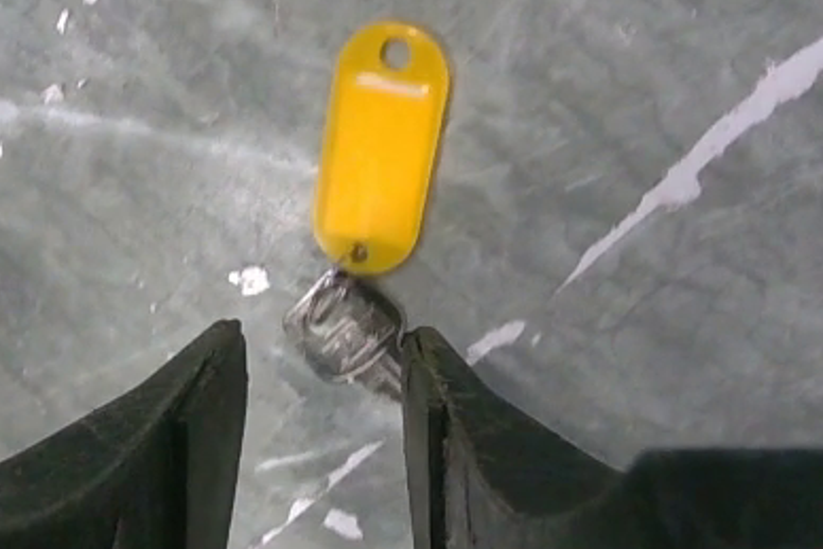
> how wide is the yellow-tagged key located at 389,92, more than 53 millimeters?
No.
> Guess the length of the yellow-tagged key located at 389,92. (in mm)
49 millimeters.
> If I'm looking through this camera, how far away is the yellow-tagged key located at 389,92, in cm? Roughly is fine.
16 centimeters.
